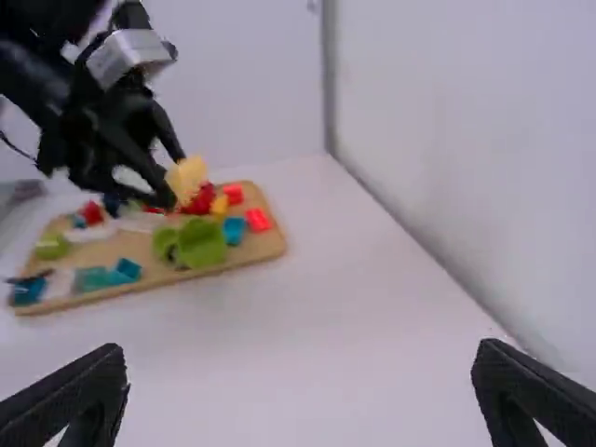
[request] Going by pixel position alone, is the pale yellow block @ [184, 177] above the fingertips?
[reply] Yes.
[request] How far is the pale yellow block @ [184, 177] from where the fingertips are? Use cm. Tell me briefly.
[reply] Distance from the claw tips to the pale yellow block @ [184, 177] is estimated at 22.8 centimeters.
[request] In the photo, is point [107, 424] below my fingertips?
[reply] Yes.
